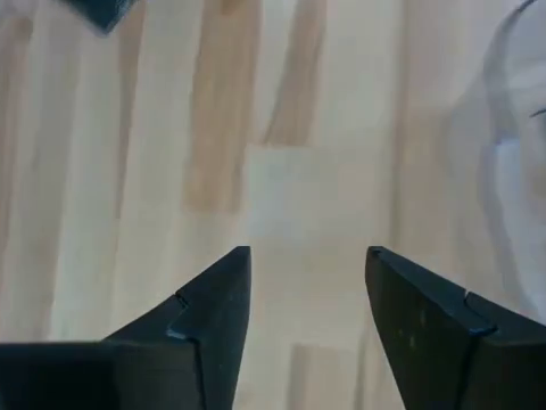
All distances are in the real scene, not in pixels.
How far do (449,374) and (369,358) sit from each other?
0.19 m

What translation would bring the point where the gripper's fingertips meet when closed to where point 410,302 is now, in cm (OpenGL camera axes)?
(1.6, -0.2, 3.2)

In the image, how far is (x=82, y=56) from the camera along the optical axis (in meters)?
0.28

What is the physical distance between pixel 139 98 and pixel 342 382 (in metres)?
0.24

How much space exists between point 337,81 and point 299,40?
1.52 inches

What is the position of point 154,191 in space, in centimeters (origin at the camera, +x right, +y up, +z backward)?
(-8.4, 0.9, -26.3)

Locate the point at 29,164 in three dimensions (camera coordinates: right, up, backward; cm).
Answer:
(-18.3, 3.0, -28.0)

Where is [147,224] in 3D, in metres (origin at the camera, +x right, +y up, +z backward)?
(-0.088, -0.014, -0.263)

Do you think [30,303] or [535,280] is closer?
[535,280]

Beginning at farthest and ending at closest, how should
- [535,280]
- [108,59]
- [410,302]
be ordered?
[108,59] > [535,280] > [410,302]

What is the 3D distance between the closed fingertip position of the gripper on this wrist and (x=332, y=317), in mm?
144

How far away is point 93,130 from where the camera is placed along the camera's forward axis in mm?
272

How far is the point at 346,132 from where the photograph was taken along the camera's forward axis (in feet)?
0.80

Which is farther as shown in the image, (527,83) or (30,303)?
(30,303)

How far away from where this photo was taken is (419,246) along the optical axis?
0.23 metres

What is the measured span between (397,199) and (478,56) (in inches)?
4.12

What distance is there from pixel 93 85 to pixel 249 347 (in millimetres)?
219

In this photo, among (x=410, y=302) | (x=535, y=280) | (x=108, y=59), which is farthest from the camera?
(x=108, y=59)

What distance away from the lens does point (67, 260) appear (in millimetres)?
271

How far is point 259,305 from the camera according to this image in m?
0.25

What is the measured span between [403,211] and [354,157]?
47 millimetres

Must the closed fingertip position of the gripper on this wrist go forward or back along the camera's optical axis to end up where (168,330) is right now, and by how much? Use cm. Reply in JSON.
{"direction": "back", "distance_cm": 4.8}

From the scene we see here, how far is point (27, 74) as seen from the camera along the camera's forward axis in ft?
0.93

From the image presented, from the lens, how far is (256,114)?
253 millimetres

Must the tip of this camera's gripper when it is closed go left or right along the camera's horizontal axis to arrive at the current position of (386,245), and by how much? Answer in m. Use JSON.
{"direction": "right", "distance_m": 0.060}

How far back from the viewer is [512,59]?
0.23 meters
